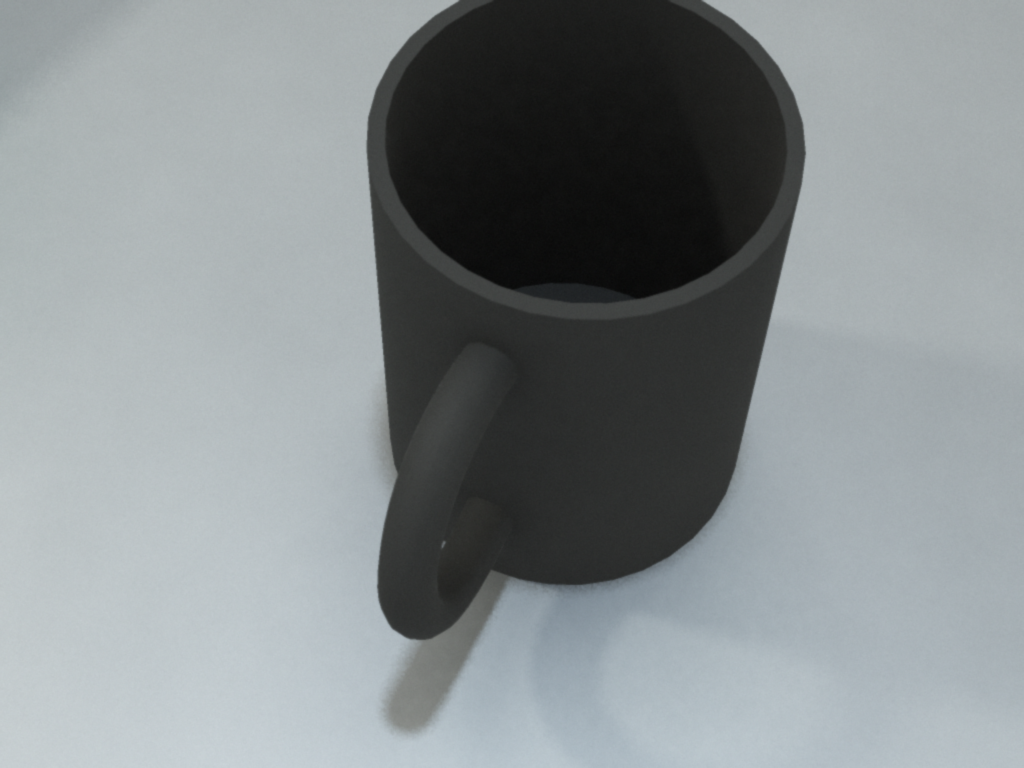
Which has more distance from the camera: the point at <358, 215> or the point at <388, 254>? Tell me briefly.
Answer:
I think the point at <358, 215>.
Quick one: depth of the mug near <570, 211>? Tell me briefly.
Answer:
About 39.0 centimetres from the camera.
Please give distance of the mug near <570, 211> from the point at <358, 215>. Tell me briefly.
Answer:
~5.8 centimetres
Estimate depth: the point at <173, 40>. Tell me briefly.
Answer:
It's 45.0 centimetres away.
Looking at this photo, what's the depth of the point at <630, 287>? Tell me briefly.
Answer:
Close to 40.8 centimetres.
